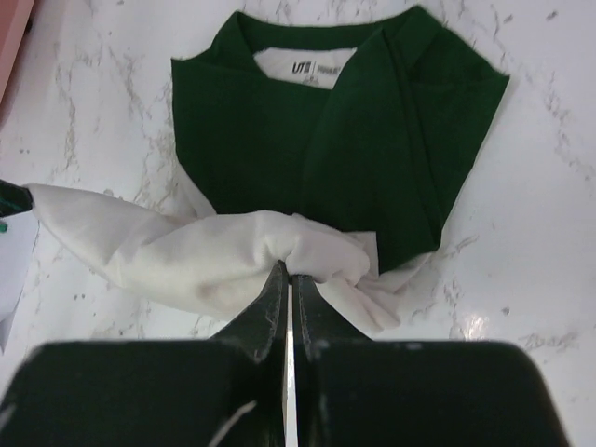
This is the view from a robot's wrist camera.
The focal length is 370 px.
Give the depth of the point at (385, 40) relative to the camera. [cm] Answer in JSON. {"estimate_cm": 28.1}
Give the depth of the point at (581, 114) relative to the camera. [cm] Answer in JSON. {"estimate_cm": 25.7}
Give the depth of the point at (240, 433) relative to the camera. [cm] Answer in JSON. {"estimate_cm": 4.2}
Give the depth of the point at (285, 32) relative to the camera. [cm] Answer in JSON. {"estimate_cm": 34.5}
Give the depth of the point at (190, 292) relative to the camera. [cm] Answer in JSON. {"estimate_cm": 15.8}
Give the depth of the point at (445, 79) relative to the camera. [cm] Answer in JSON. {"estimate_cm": 28.5}
